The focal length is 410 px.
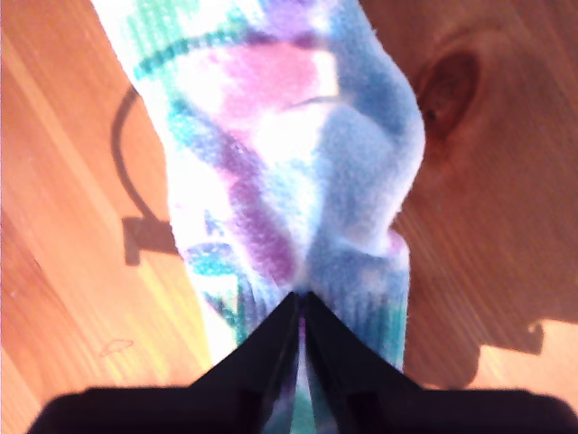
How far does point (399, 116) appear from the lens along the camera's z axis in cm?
11.3

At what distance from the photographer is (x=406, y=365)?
134mm

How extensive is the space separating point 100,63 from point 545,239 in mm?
150

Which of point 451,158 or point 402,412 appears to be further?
point 451,158

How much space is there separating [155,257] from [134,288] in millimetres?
18

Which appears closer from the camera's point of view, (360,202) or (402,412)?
(402,412)

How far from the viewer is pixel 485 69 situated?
109 millimetres

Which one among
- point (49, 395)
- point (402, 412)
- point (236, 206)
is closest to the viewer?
point (402, 412)

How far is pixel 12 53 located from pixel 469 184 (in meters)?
0.165

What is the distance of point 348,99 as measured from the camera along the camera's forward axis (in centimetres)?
11.5

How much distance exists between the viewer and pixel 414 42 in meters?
0.112

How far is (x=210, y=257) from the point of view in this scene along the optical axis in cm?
13.6

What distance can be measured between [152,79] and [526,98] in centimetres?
10.7

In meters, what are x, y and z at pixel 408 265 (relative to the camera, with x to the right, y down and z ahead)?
(0.035, 0.015, 0.125)

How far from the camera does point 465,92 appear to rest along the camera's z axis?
0.366 ft

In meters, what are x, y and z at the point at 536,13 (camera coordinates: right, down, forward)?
(0.060, -0.051, 0.103)

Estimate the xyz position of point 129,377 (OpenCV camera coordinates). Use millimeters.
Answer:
(-68, 66, 170)

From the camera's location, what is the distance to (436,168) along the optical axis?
0.118 metres

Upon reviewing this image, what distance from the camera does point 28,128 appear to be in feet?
0.514

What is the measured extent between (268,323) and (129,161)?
0.267 feet

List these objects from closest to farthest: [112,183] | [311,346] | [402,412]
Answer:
[402,412] < [311,346] < [112,183]

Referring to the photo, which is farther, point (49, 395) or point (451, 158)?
point (49, 395)
